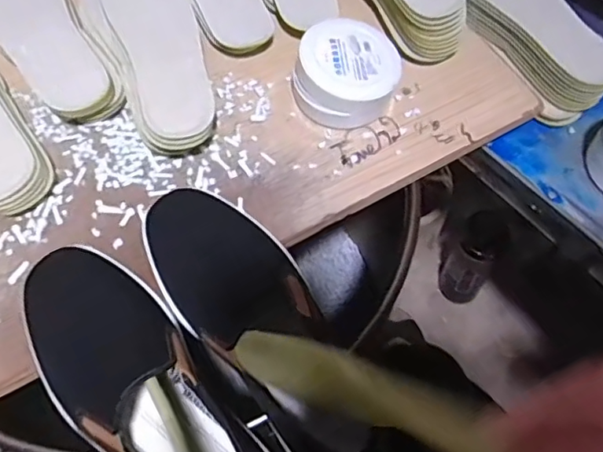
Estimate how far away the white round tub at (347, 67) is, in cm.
56.4
